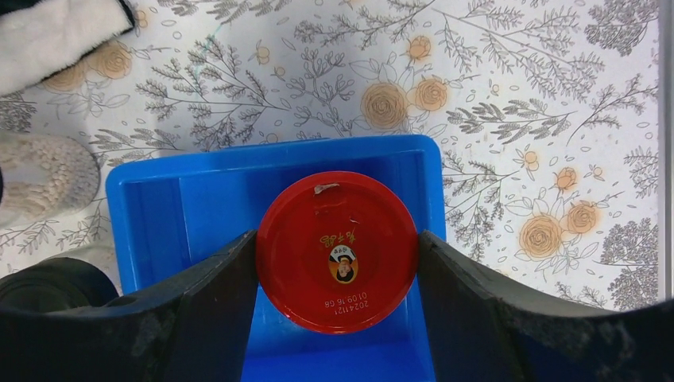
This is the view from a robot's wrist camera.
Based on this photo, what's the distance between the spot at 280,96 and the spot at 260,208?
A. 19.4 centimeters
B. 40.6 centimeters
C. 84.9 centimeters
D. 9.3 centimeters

D

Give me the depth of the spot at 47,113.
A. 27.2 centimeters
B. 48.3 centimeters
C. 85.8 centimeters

A

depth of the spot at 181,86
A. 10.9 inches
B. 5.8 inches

A

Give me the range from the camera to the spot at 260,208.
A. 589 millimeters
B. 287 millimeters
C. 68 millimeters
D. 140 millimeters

B

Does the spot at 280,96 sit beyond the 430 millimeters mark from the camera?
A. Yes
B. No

B

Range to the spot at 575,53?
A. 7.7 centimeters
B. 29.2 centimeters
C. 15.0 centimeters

B

